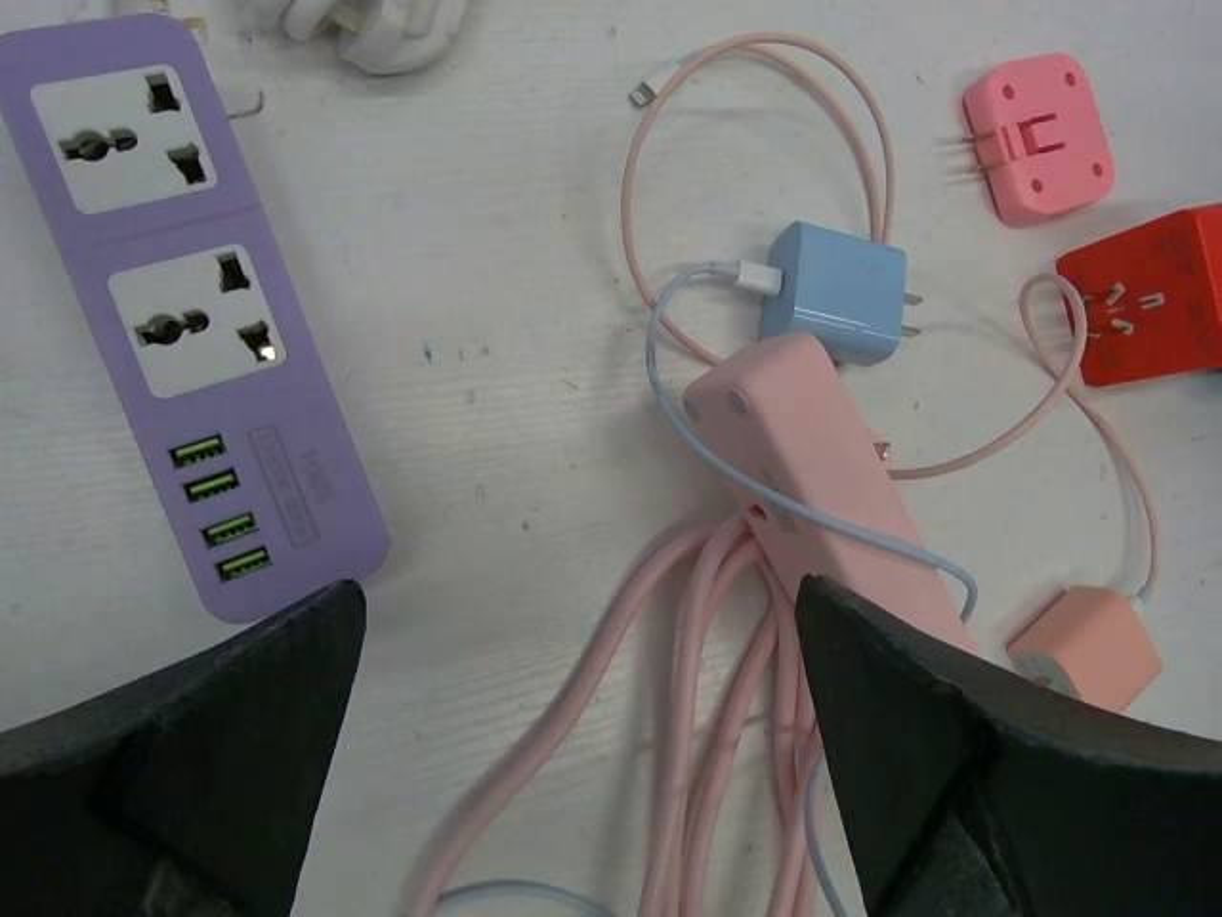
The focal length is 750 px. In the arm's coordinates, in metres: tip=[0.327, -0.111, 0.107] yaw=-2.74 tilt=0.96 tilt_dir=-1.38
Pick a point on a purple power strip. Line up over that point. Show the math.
Purple power strip: pixel (277, 421)
Spot straight below the gripper: (509, 564)
Offset right in the image: about -0.066 m
Offset up in the image: about 0.039 m
Image right, in the arm's axes = (cos(yaw), sin(yaw)) = (cos(-2.74), sin(-2.74)) = (-0.920, -0.391)
Image up, in the arm's axes = (-sin(yaw), cos(yaw)) = (0.391, -0.920)
Move = offset right * image right + offset up * image up = -0.066 * (-0.920, -0.391) + 0.039 * (0.391, -0.920) = (0.076, -0.010) m
Target = tip + move = (0.327, -0.111) + (0.076, -0.010) = (0.403, -0.121) m
Length of the move = sqrt(0.076^2 + (-0.010)^2) = 0.077 m
Already lined up (within 0.02 m)? 0.077 >= 0.02, so no
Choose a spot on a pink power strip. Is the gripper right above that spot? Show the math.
Pink power strip: pixel (774, 409)
Spot straight below the gripper: (509, 564)
Offset right in the image: about 0.058 m
Offset up in the image: about 0.043 m
Image right, in the arm's axes = (cos(yaw), sin(yaw)) = (cos(-2.74), sin(-2.74)) = (-0.920, -0.391)
Image up, in the arm's axes = (-sin(yaw), cos(yaw)) = (0.391, -0.920)
Move = offset right * image right + offset up * image up = 0.058 * (-0.920, -0.391) + 0.043 * (0.391, -0.920) = (-0.037, -0.062) m
Target = tip + move = (0.327, -0.111) + (-0.037, -0.062) = (0.290, -0.173) m
Length of the move = sqrt((-0.037)^2 + (-0.062)^2) = 0.072 m
Lined up (within 0.02 m)? 0.072 >= 0.02, so no
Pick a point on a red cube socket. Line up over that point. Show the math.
Red cube socket: pixel (1148, 281)
Spot straight below the gripper: (509, 564)
Offset right in the image: about 0.239 m
Offset up in the image: about 0.106 m
Image right, in the arm's axes = (cos(yaw), sin(yaw)) = (cos(-2.74), sin(-2.74)) = (-0.920, -0.391)
Image up, in the arm's axes = (-sin(yaw), cos(yaw)) = (0.391, -0.920)
Move = offset right * image right + offset up * image up = 0.239 * (-0.920, -0.391) + 0.106 * (0.391, -0.920) = (-0.178, -0.191) m
Target = tip + move = (0.327, -0.111) + (-0.178, -0.191) = (0.149, -0.302) m
Length of the move = sqrt((-0.178)^2 + (-0.191)^2) = 0.261 m
Already lined up (within 0.02 m)? 0.261 >= 0.02, so no
